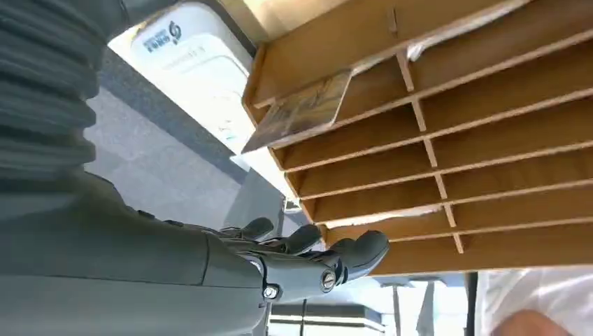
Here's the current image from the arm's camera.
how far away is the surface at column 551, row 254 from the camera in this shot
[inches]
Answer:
Approximately 8 inches
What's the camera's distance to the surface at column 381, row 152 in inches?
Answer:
Approximately 9 inches
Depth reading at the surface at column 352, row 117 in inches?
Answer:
Approximately 7 inches
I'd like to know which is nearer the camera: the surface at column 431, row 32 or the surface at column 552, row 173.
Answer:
The surface at column 431, row 32
